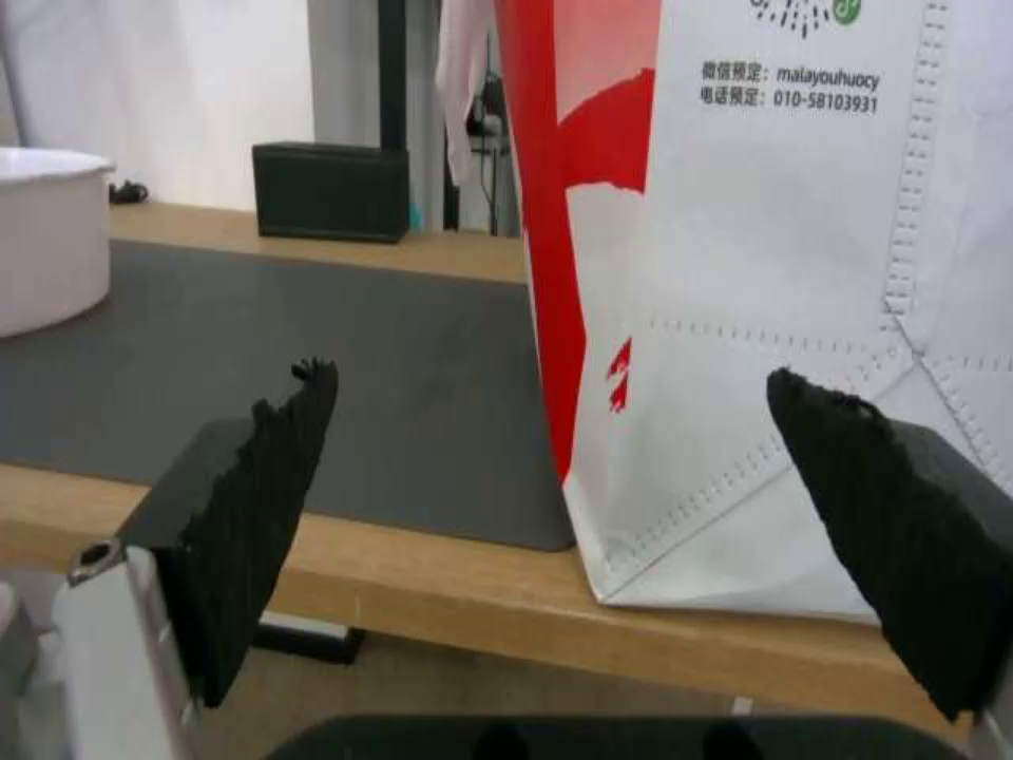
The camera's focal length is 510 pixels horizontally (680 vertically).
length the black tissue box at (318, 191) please 21.3cm.
